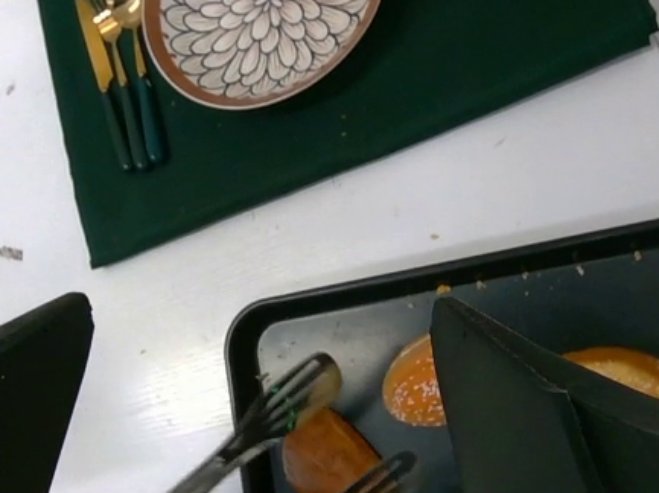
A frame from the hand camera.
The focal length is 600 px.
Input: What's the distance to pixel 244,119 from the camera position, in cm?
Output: Pixel 244,119 sits about 47.7 cm away.
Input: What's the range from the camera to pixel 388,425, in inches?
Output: About 16.6 in from the camera.
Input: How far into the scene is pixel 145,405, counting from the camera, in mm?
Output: Around 481 mm.
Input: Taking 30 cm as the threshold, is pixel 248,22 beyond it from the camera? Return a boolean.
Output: True
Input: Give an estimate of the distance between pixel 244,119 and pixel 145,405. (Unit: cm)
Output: I'd say 24.7 cm.
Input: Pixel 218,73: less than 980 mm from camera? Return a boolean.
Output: True
